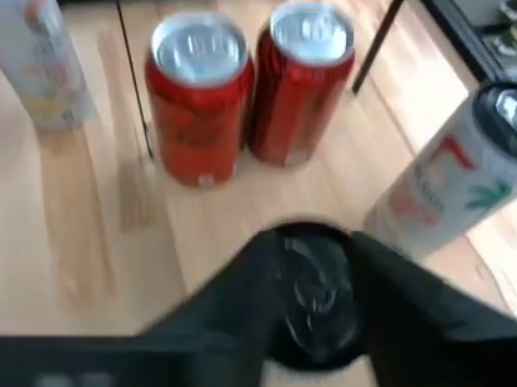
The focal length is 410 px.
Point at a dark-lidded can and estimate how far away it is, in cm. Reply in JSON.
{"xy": [503, 142], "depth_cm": 19.2}
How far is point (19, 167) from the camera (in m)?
0.354
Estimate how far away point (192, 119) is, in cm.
23.6
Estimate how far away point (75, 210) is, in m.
0.344
